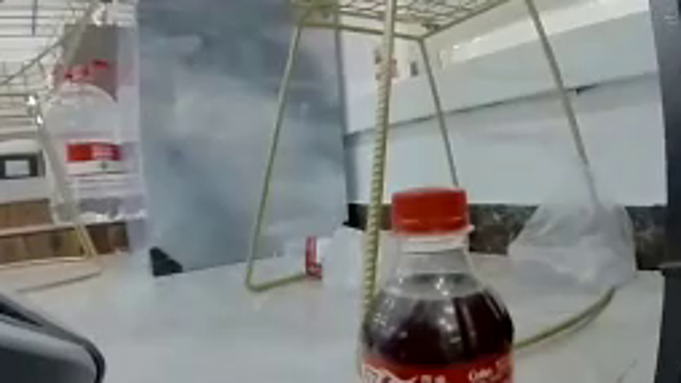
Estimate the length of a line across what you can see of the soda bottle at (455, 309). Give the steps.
Real size ≈ 5.0 cm
Edge pixels: (371, 309), (508, 309)
Size in the image = 508 − 371 = 137 px
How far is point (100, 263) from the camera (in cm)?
97.5
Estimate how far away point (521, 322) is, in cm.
40.8
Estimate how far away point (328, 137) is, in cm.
103.8
